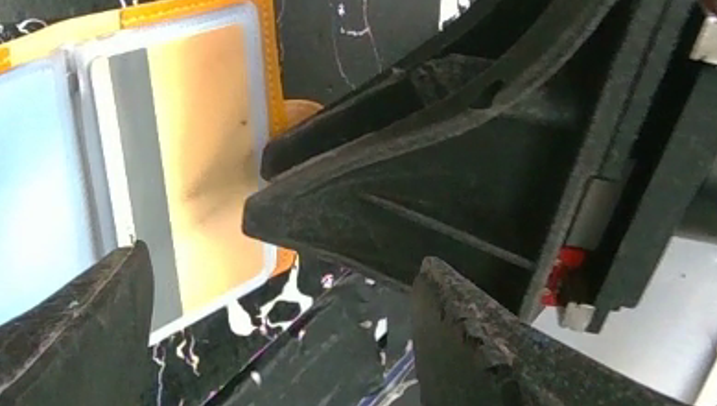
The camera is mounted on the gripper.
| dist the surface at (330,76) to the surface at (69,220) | 12.5 centimetres |
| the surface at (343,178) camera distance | 20.2 centimetres |
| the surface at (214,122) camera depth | 23.9 centimetres |
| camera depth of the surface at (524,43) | 18.2 centimetres |
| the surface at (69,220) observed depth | 19.8 centimetres |
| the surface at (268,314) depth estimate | 29.8 centimetres |
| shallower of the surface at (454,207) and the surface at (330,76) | the surface at (454,207) |
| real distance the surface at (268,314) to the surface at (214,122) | 8.9 centimetres |
